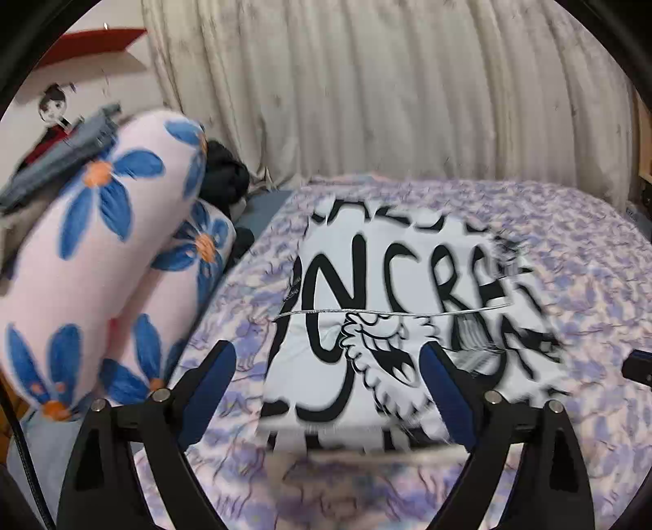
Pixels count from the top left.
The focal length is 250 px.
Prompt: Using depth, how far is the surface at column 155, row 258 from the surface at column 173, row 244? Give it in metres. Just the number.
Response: 0.056

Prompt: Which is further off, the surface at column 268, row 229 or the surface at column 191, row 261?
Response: surface at column 268, row 229

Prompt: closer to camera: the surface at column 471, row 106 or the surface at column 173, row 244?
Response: surface at column 173, row 244

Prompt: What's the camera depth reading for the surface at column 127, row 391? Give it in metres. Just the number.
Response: 0.274

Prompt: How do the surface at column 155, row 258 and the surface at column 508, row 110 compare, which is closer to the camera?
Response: surface at column 155, row 258

